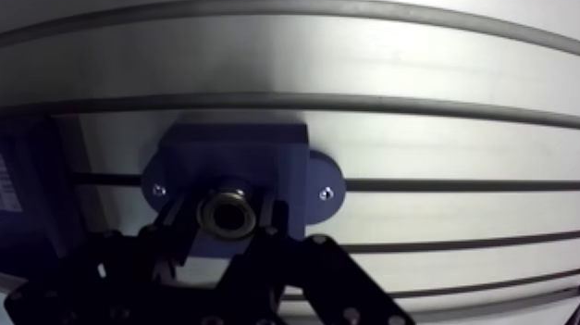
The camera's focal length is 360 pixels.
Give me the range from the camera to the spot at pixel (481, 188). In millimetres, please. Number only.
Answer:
210
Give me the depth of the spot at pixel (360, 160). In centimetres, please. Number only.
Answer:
19.8
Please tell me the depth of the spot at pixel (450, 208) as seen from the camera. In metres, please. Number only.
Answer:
0.214
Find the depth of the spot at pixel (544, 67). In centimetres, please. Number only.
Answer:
16.7
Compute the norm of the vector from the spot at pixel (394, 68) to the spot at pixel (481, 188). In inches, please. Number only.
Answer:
4.1
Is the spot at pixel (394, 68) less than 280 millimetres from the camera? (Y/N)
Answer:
Y
